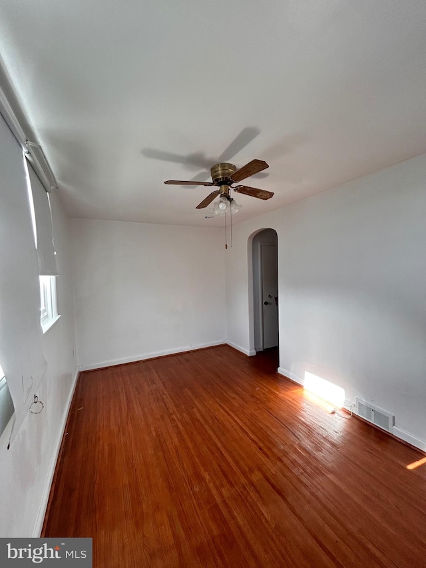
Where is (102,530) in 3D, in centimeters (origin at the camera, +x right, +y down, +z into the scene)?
(-69, 152, 138)

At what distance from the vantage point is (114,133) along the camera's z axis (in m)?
1.45

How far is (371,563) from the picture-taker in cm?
120

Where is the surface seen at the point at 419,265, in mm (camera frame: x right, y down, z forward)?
(1764, -160, 1903)

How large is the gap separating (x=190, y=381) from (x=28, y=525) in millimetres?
2186

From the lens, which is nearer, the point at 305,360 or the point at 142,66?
the point at 142,66

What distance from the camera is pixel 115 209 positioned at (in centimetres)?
313

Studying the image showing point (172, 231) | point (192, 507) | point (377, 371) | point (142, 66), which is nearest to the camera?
point (142, 66)

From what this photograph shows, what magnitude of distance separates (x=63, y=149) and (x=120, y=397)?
109 inches

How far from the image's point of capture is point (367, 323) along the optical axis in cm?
229

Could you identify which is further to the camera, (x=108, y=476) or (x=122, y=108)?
(x=108, y=476)

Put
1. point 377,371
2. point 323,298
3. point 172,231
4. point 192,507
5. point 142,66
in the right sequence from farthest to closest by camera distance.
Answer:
point 172,231 > point 323,298 > point 377,371 > point 192,507 > point 142,66

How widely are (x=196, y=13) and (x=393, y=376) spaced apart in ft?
9.40

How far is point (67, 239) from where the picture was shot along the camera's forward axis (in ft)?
10.7

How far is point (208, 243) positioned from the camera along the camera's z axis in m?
4.58

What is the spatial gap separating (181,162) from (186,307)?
3013mm

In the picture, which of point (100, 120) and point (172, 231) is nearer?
point (100, 120)

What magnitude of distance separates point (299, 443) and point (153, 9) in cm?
290

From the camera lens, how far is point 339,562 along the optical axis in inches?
47.2

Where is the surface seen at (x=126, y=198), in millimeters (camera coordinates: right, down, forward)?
(-1040, -1036, 2682)

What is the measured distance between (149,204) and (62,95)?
5.91ft

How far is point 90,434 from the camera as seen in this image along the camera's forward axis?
224cm

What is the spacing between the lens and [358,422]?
2.29 metres
